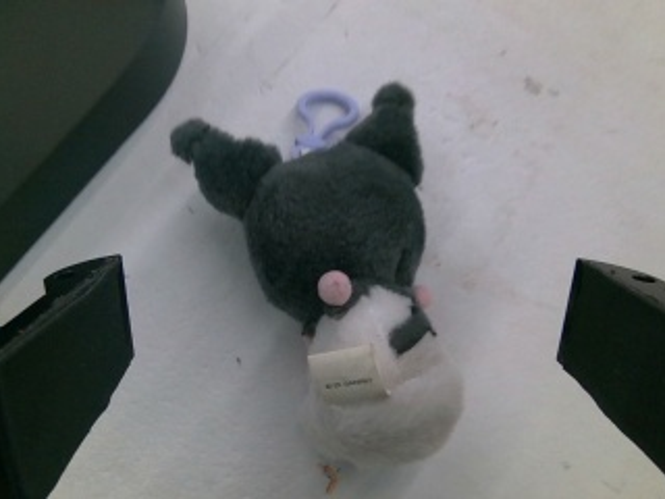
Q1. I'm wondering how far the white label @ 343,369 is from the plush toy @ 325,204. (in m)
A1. roughly 0.049 m

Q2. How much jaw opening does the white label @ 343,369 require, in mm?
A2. roughly 17 mm

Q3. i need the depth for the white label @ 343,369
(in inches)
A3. roughly 4.6 in

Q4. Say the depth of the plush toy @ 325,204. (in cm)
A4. roughly 13.7 cm

